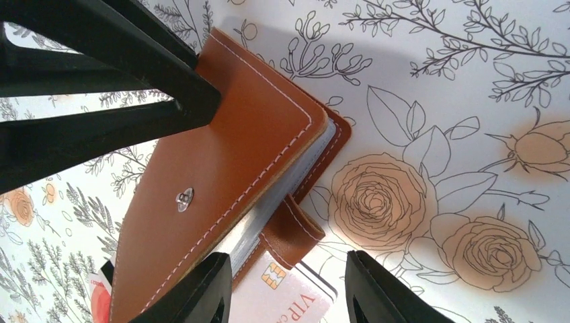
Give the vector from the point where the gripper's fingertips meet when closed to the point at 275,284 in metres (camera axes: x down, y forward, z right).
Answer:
(0.023, 0.040, -0.007)

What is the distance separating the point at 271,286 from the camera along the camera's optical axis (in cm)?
13.6

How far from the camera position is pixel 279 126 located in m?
0.083

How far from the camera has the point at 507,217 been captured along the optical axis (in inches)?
3.78

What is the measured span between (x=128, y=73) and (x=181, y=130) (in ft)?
0.097

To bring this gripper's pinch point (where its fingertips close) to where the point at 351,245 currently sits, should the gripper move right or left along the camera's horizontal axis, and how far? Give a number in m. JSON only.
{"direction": "right", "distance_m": 0.025}

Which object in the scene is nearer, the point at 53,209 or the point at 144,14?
the point at 144,14

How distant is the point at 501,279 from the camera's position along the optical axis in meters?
0.099

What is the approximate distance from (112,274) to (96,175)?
0.208ft

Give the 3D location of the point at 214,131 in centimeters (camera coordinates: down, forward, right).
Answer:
(-1.2, 10.4, -2.6)

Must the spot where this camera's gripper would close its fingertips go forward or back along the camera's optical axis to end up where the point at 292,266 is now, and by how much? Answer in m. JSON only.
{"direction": "forward", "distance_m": 0.022}

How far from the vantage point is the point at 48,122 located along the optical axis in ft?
0.268

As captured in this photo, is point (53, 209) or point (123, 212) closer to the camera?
point (123, 212)

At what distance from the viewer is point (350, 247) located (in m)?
0.119

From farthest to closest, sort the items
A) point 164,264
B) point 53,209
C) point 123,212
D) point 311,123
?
1. point 53,209
2. point 123,212
3. point 164,264
4. point 311,123

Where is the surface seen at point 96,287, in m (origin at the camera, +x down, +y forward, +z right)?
(0.082, 0.191, -0.127)

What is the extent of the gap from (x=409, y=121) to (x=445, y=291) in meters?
0.064

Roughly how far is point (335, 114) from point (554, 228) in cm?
8.1

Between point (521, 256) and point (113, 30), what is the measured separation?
13.8 centimetres

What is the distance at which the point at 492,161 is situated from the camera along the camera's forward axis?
9.6cm

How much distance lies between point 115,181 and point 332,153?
0.133 meters

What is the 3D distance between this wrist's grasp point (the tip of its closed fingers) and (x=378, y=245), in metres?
0.040

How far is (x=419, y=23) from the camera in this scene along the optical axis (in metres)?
0.099

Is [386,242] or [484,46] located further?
[386,242]

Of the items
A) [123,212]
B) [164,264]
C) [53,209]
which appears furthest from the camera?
[53,209]

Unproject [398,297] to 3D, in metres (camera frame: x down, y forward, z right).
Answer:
(0.029, 0.062, 0.024)

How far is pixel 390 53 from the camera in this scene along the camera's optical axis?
0.104 m
